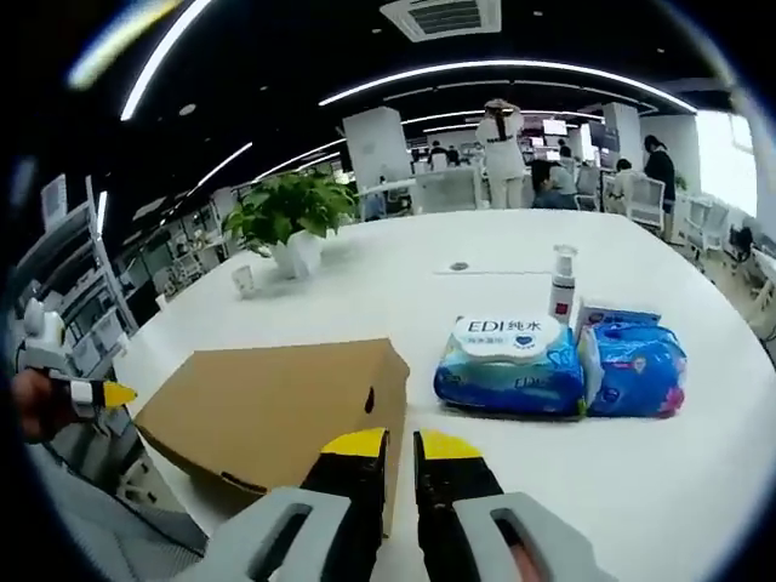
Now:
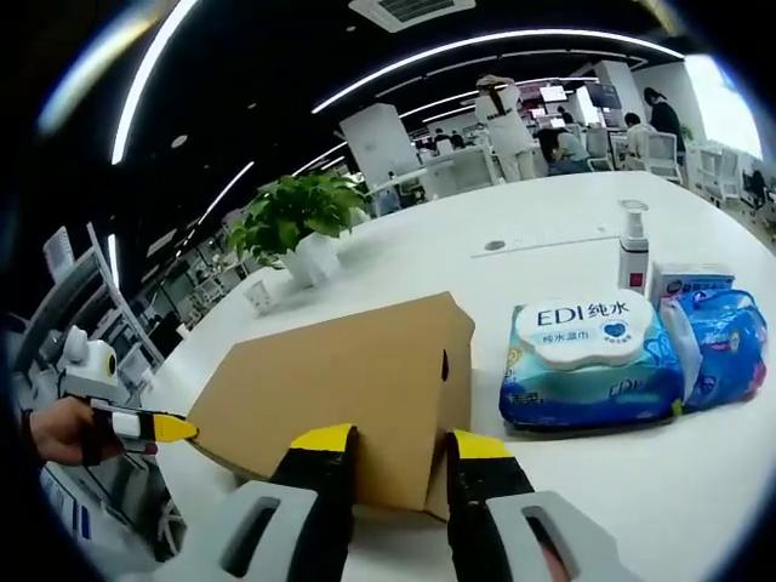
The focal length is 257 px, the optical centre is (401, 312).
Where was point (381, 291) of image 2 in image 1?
[355, 291]
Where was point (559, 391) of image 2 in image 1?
[476, 377]
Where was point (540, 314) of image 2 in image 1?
[472, 323]
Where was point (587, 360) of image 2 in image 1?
[497, 357]
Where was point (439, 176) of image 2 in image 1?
[427, 189]
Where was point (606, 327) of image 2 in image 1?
[518, 338]
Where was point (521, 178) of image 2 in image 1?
[505, 205]
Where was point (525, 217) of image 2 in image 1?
[493, 244]
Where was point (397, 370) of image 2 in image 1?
[362, 343]
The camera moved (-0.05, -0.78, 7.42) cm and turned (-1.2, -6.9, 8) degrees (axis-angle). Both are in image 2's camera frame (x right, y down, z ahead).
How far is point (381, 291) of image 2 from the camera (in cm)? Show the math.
Match in image 1: (355, 291)
Lens distortion: small
Without the rotation = (355, 291) rotated by (1.2, 6.9, -8) degrees = (383, 290)
Parallax in x = 383 − 381 = 2 px, too small to triangulate
Estimated depth ≈ 46.3 cm
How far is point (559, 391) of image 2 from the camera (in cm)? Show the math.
Match in image 1: (476, 377)
Lens distortion: too large to triangulate
Estimated depth ≈ 13.6 cm
